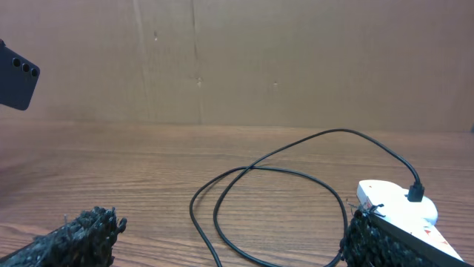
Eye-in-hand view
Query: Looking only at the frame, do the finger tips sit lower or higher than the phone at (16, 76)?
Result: In the frame, the finger tips appear lower than the phone at (16, 76).
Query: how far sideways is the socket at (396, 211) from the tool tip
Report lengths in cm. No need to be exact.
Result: 19 cm to the right, roughly.
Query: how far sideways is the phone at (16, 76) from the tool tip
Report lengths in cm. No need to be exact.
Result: 31 cm to the left, roughly.
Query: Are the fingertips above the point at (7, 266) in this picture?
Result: Yes.
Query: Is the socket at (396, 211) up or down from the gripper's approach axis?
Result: It's down in the gripper's frame.
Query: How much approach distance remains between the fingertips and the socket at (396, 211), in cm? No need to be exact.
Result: The socket at (396, 211) is 14 cm ahead.
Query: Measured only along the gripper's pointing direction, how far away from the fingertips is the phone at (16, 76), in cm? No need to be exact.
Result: Around 26 cm to go.
